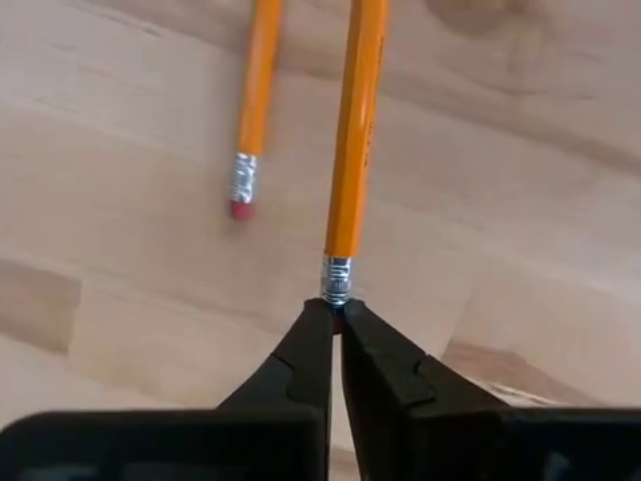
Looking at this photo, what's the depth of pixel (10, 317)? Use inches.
5.2
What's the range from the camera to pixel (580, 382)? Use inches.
6.2
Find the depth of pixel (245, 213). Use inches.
5.0
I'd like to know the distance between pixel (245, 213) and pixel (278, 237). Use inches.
0.5
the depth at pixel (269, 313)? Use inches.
5.5
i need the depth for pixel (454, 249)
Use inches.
5.4
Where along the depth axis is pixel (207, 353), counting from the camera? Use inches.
5.6
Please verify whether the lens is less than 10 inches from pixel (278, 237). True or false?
true
